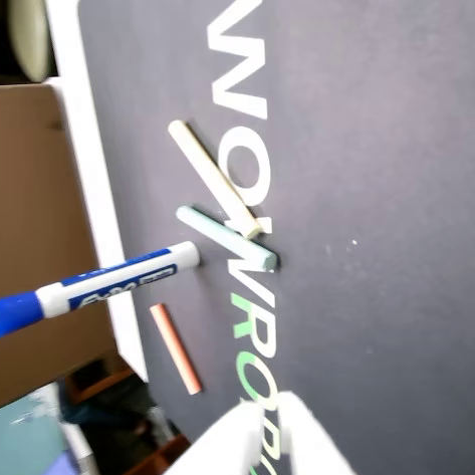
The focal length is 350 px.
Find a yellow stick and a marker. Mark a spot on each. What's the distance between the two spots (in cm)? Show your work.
Yellow stick: at (210, 177), depth ≈ 18.5 cm
Marker: at (87, 291), depth ≈ 18.9 cm
Gap across the image ≈ 9.1 cm
Depth gap = 18.9 − 18.5 = 0.4 cm
Straight-line distance = √(gap across the image² + depth gap²) = √(9.1² + 0.4²) = 9.1 cm
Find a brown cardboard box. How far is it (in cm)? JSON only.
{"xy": [7, 221], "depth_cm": 43.9}
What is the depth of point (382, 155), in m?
0.118
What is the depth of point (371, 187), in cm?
12.5
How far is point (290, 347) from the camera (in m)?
0.187
